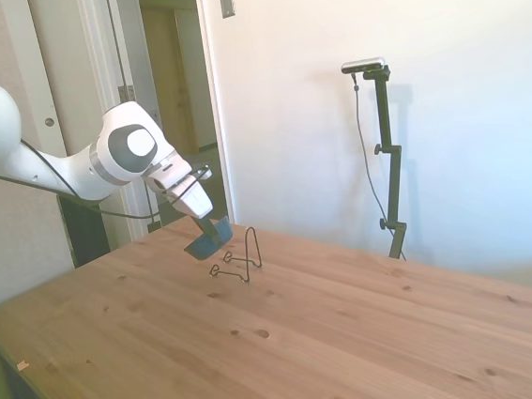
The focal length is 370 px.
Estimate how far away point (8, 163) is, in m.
0.507
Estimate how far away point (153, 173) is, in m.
0.720
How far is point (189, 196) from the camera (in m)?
0.685
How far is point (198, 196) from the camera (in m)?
0.691
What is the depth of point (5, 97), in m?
0.466
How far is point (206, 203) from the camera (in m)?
0.696
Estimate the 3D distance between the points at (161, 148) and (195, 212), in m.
0.146
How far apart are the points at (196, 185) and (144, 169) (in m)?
0.101
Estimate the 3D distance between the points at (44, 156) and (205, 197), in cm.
28.6
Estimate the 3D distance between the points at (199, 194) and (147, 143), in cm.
13.4
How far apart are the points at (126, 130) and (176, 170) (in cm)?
11.6
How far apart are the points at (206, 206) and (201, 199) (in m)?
0.017
